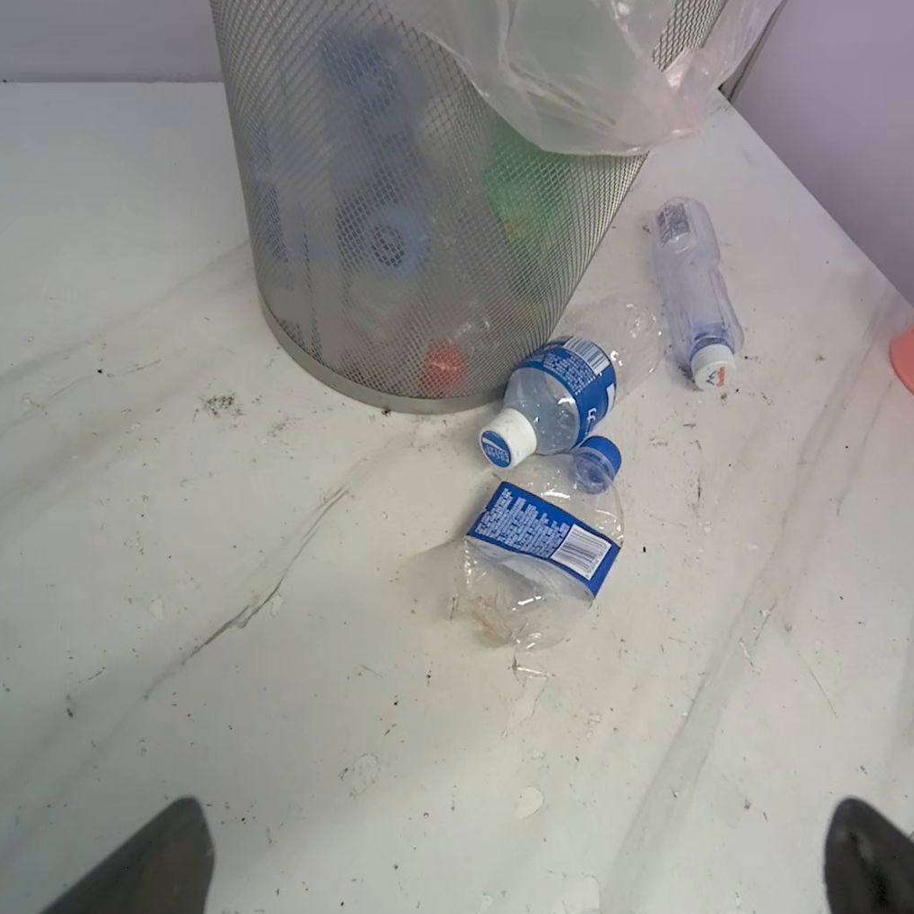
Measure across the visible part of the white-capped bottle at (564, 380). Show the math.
Physical size ≈ 5.8 cm
Edge pixels: (536, 352), (602, 418)
Size in pixels = √((602 − 536)² + (418 − 352)²) = 93 px
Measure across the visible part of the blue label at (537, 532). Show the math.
Physical size ≈ 8.1 cm
Edge pixels: (485, 507), (610, 567)
Size in pixels = √((610 − 485)² + (567 − 507)²) = 139 px
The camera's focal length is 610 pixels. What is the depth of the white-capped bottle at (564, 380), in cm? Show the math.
Distance = focal length × physical size ÷ size in pixels = 610 × 5.8 ÷ 93 = 38.0 cm
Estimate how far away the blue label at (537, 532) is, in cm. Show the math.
Distance = focal length × physical size ÷ size in pixels = 610 × 8.1 ÷ 139 = 35.5 cm
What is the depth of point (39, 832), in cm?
25.5
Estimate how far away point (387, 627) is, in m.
0.338
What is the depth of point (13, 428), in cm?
33.2
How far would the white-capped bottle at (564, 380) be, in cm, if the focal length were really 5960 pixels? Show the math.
Distance = focal length × physical size ÷ size in pixels = 5960 × 5.8 ÷ 93 = 371.7 cm
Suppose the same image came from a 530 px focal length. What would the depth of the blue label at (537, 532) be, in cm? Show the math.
Distance = focal length × physical size ÷ size in pixels = 530 × 8.1 ÷ 139 = 30.9 cm
